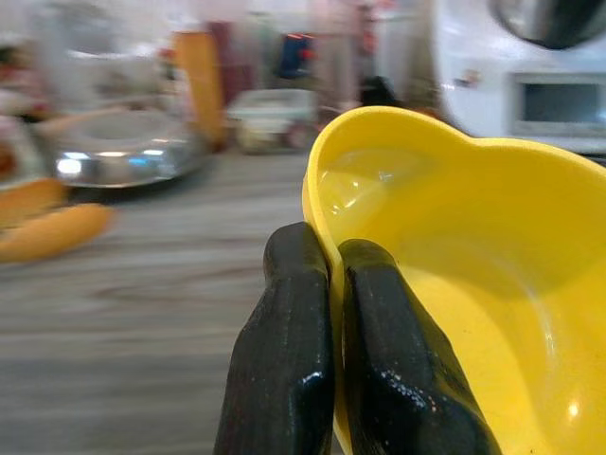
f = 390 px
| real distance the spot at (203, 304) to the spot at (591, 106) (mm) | 500 |
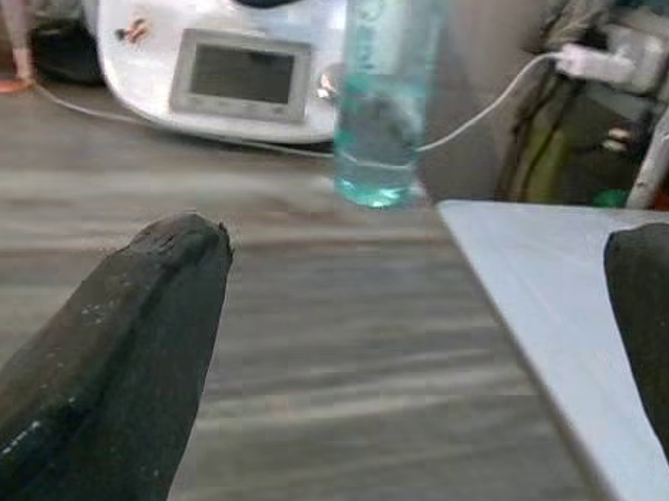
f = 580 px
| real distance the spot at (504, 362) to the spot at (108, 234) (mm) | 260 |
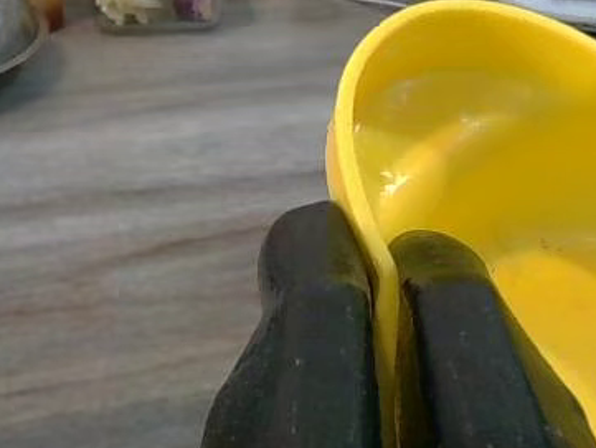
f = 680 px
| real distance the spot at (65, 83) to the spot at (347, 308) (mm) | 392 |
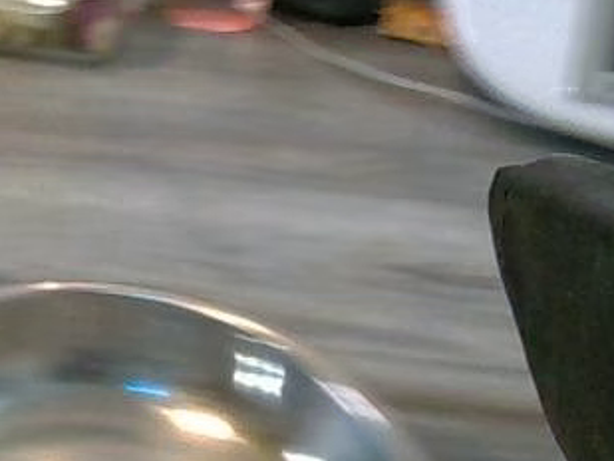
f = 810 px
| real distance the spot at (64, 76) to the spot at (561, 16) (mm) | 278 |
